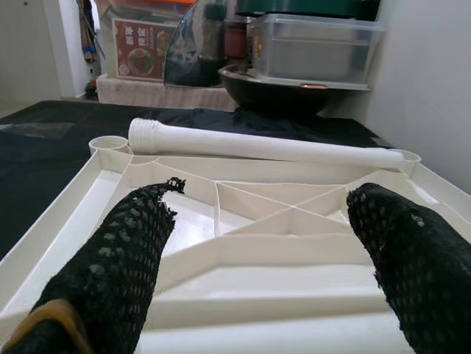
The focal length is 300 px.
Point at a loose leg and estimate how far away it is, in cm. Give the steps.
Position in the image: (258, 146)
Edge pixels: (128, 135), (402, 167)
Span in pixels = √((402 − 128)² + (167 − 135)²) = 276 px
Real span ≈ 41.3 cm
Distance from the camera = focal length × real span / span in pixels = 300 × 41.3 / 276 = 44.9 cm
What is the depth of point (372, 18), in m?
0.719
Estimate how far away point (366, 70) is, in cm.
73.5
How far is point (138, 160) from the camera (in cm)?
41.4
